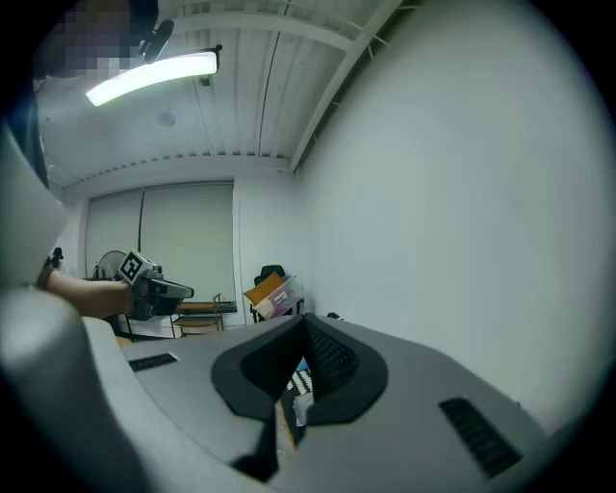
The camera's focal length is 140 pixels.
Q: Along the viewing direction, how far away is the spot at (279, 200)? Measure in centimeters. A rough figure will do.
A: 232
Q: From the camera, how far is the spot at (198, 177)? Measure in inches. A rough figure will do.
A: 77
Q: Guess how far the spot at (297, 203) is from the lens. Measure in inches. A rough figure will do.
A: 94
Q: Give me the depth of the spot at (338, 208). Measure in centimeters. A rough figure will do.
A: 134
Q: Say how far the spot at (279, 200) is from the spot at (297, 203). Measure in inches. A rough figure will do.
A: 12
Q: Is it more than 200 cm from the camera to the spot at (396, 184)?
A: no
